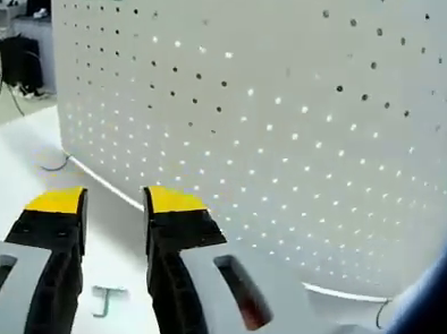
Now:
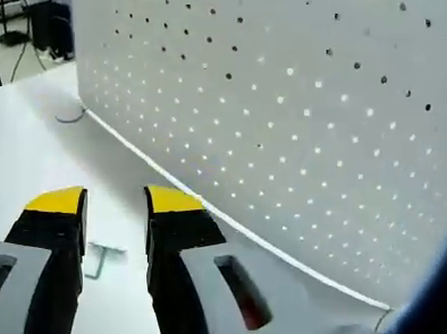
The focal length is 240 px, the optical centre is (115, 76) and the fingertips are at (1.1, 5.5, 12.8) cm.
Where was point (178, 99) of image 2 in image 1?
[164, 151]
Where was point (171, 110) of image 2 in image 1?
[158, 161]
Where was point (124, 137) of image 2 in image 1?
[110, 184]
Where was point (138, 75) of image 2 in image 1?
[125, 128]
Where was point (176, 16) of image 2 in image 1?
[162, 76]
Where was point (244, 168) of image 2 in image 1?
[229, 208]
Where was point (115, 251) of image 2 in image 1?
[117, 291]
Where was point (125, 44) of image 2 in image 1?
[110, 100]
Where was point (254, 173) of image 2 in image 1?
[239, 212]
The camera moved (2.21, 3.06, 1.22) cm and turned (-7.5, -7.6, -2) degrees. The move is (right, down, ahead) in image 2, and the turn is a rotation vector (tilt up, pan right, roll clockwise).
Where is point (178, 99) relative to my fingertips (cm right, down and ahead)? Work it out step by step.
Same point in image 1: (164, 151)
Lens distortion: too large to triangulate
Depth ≈ 25.3 cm
Right of the camera ≈ 6.9 cm
Down from the camera ≈ 2.5 cm
Offset = (right, down, depth) - fingertips = (6.9, 2.5, 25.3) - (1.1, 5.5, 12.8) = (5.8, -3.0, 12.5) cm
Between the fingers? no
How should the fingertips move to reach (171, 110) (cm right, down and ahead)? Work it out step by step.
Same point in image 1: (158, 161)
Lens distortion: too large to triangulate
Depth ≈ 26.7 cm
Right of the camera ≈ 6.5 cm
Down from the camera ≈ 3.9 cm
Offset = (right, down, depth) - fingertips = (6.5, 3.9, 26.7) - (1.1, 5.5, 12.8) = (5.4, -1.6, 13.9) cm
Between the fingers? no
